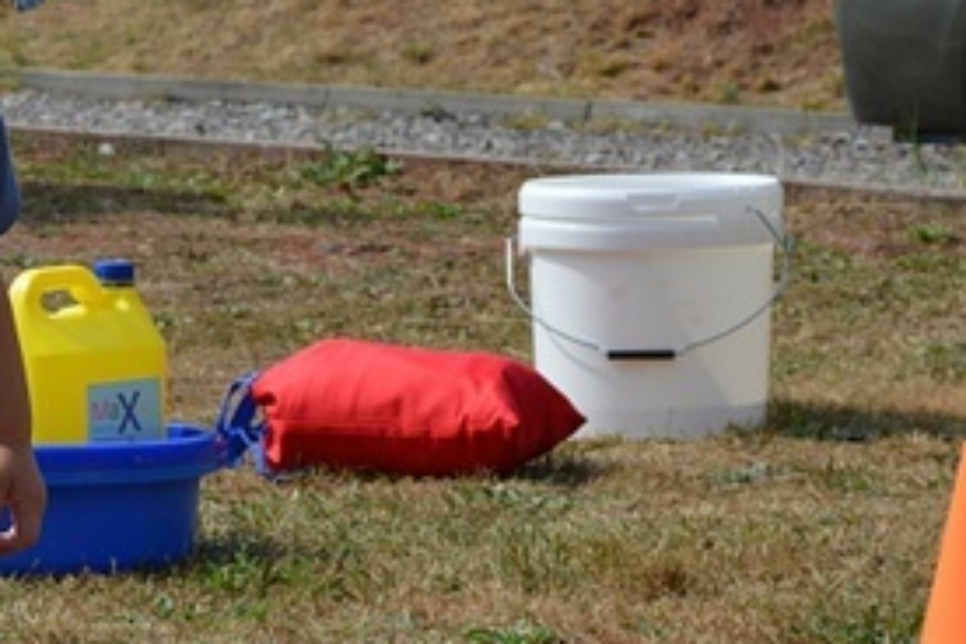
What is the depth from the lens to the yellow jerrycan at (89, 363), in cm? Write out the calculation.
Edges: (86, 264), (86, 444)
Real size across the line of sight ≈ 32.5 cm
Size in the image = 444 − 264 = 180 px
Focal length ≈ 3270 px
Distance from the camera = focal length × real size ÷ size in the image = 3270 × 32.5 ÷ 180 = 590.4 cm
